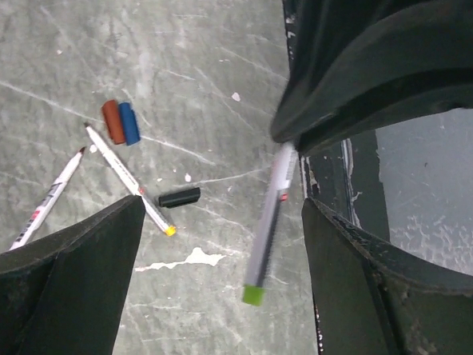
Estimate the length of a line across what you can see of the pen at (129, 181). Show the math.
True size ≈ 12.9 cm
Edge pixels: (85, 128), (172, 234)
Apparent size = √((172 − 85)² + (234 − 128)²) = 137 px
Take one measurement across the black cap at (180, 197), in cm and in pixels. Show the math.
True size ≈ 4.1 cm
Edge pixels: (158, 203), (199, 193)
Apparent size = √((199 − 158)² + (203 − 193)²) = 42 px
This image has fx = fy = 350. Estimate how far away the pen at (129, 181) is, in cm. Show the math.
Distance from the camera = focal length × true size / apparent size = 350 × 12.9 / 137 = 33.0 cm
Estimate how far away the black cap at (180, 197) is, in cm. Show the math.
Distance from the camera = focal length × true size / apparent size = 350 × 4.1 / 42 = 34.2 cm
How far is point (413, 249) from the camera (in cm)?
44.8
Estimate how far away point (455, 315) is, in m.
0.05
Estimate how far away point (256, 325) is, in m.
0.36
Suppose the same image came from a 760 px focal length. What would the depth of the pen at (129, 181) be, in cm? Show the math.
Distance from the camera = focal length × true size / apparent size = 760 × 12.9 / 137 = 71.6 cm
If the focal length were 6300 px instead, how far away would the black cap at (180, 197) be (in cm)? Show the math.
Distance from the camera = focal length × true size / apparent size = 6300 × 4.1 / 42 = 615.0 cm
